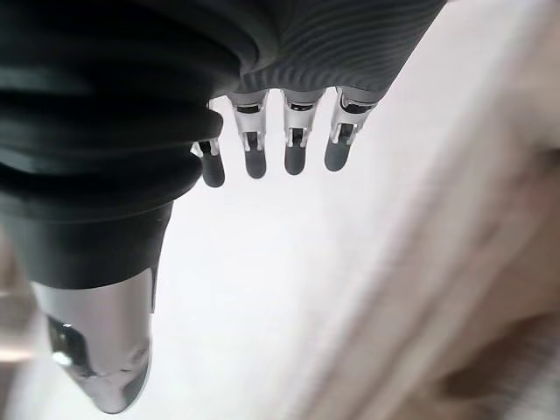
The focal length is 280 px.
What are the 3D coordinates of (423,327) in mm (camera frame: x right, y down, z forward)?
(228, 151, 397)

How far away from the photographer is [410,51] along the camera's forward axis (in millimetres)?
87

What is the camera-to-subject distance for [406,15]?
6.9 cm

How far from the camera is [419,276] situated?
0.396m

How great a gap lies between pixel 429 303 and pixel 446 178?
0.180m

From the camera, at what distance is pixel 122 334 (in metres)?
0.071

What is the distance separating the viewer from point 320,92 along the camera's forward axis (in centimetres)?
11.6

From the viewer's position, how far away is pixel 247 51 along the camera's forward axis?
65 mm

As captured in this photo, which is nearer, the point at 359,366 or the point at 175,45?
the point at 175,45

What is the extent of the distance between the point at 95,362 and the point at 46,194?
45mm

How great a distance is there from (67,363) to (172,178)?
53 mm

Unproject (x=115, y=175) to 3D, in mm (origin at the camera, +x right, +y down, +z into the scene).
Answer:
(-29, -9, 53)

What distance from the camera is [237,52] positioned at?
6.3 cm

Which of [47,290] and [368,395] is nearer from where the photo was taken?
[47,290]

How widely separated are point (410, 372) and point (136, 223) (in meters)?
0.463

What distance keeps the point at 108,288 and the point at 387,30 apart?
9.6 centimetres

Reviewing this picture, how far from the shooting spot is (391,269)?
36.1 centimetres

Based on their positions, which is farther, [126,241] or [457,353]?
[457,353]

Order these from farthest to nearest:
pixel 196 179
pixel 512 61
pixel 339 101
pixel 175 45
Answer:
pixel 512 61 > pixel 339 101 > pixel 196 179 > pixel 175 45

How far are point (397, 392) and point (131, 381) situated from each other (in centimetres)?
44.0

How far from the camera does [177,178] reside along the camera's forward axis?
64 mm

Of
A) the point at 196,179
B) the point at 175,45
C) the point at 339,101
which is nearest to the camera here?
the point at 175,45

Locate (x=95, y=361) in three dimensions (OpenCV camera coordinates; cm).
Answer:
(-4.3, 3.5, 7.0)
